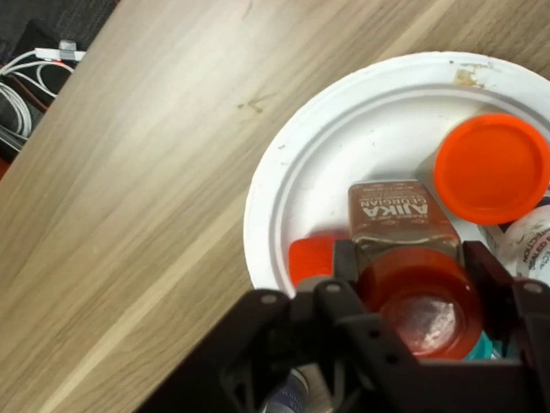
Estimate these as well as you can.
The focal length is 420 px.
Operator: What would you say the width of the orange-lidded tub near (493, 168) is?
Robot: 2.0 inches
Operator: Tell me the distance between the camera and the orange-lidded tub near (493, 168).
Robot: 7.5 inches
